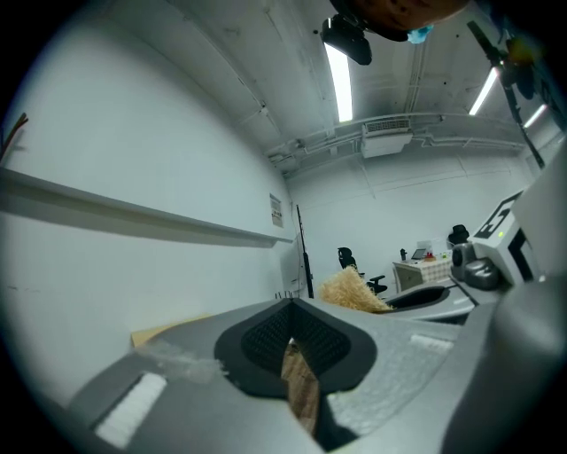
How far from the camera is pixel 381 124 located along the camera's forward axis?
5.266ft

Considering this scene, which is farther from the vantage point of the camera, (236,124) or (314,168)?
(314,168)

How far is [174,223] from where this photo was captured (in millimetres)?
874

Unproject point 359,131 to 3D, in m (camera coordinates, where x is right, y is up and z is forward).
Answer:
(1.379, 1.841, 1.971)

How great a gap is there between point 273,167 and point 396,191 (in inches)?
97.45

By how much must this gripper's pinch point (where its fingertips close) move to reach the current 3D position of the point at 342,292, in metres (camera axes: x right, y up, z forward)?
(0.054, -0.014, 0.022)

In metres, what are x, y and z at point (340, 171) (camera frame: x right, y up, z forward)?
(1.174, 1.247, 2.582)

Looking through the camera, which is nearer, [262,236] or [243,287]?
[243,287]

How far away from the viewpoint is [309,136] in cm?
204.1

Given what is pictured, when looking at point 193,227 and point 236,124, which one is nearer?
point 193,227

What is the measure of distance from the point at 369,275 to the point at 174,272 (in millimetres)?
2763

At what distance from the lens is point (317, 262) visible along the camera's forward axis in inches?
100.48

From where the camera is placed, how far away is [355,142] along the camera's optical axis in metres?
2.28

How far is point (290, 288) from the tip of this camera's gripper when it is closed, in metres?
2.36

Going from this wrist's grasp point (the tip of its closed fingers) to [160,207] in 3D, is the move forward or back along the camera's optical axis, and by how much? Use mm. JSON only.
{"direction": "forward", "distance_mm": 557}

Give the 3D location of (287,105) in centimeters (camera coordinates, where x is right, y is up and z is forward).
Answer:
(3.2, 178.3, 150.6)

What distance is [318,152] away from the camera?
2.54 m

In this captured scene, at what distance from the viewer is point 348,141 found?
7.204ft

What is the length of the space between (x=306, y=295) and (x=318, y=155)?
296.8cm

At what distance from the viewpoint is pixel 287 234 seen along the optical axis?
7.956 feet

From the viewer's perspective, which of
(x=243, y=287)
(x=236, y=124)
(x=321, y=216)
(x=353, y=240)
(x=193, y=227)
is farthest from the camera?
(x=321, y=216)

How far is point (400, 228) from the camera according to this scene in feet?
6.57

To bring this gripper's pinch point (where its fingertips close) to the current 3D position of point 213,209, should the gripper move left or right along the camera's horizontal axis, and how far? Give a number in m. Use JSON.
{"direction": "left", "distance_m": 0.629}

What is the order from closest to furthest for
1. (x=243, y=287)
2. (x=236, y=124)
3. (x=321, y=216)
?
(x=243, y=287) < (x=236, y=124) < (x=321, y=216)

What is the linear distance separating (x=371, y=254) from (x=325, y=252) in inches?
33.93

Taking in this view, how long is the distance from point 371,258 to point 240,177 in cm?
249.1

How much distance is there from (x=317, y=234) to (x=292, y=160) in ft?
5.40
